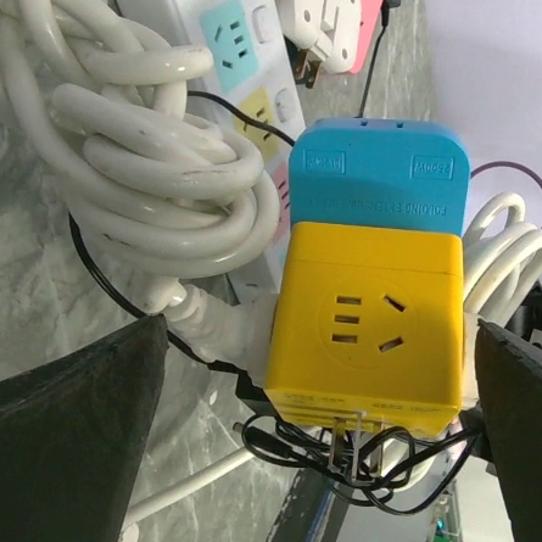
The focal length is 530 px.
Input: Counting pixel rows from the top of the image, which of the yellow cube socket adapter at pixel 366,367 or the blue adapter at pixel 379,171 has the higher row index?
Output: the yellow cube socket adapter
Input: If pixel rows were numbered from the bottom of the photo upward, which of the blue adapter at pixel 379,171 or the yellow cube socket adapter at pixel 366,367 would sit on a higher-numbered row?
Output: the blue adapter
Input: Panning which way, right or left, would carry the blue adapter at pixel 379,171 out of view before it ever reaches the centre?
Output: left
